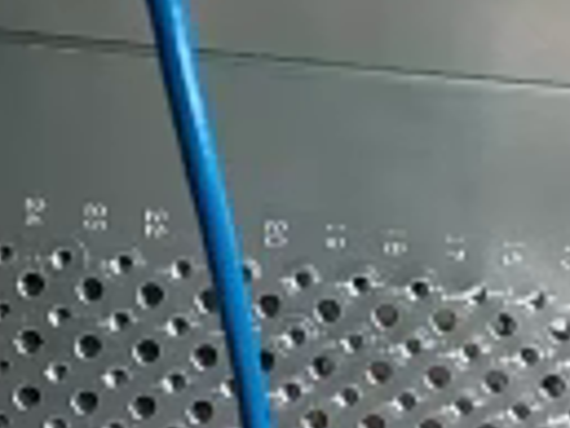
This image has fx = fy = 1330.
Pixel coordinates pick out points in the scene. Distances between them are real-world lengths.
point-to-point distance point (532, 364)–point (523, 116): 84 mm.
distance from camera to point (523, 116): 436 mm.
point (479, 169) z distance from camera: 439 mm.
